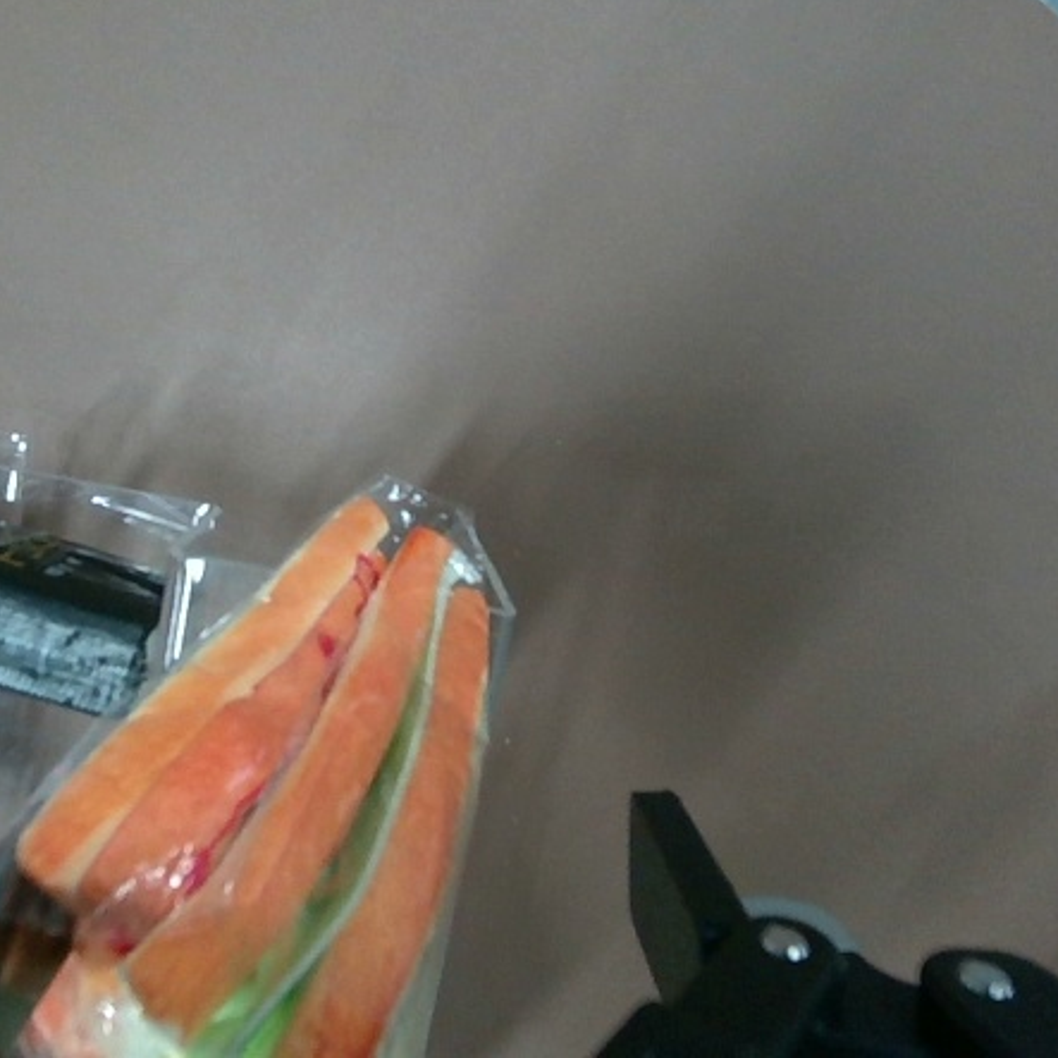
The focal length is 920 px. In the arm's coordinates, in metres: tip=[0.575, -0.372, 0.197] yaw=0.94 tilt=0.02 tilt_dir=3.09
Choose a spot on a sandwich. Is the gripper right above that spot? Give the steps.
Sandwich: pixel (299, 796)
Where the gripper would land: (368, 802)
Offset right in the picture ≈ -0.009 m
Offset up in the picture ≈ 0.012 m
Picture right, in the arm's axes = (cos(yaw), sin(yaw)) = (cos(0.94), sin(0.94)) = (0.590, 0.808)
Picture up, in the arm's axes = (-sin(yaw), cos(yaw)) = (-0.808, 0.590)
Move = offset right × picture right + offset up × picture up = -0.009 × (0.590, 0.808) + 0.012 × (-0.808, 0.590) = (-0.015, 0.000) m
Goal = tip + move = (0.575, -0.372) + (-0.015, 0.000) = (0.560, -0.372) m
Length of the move = √((-0.015)² + 0.000²) = 0.015 m
Lined up (within 0.02 m)? 0.015 < 0.02, so yes
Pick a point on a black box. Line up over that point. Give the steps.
Black box: pixel (1, 603)
Where the gripper would land: (368, 802)
Offset right in the picture ≈ -0.091 m
Offset up in the picture ≈ 0.021 m
Picture right, in the arm's axes = (cos(yaw), sin(yaw)) = (cos(0.94), sin(0.94)) = (0.590, 0.808)
Picture up, in the arm's axes = (-sin(yaw), cos(yaw)) = (-0.808, 0.590)
Move = offset right × picture right + offset up × picture up = -0.091 × (0.590, 0.808) + 0.021 × (-0.808, 0.590) = (-0.071, -0.061) m
Goal = tip + move = (0.575, -0.372) + (-0.071, -0.061) = (0.504, -0.433) m
Length of the move = √((-0.071)² + (-0.061)²) = 0.094 m
Already lined up (within 0.02 m)? 0.094 ≥ 0.02, so no
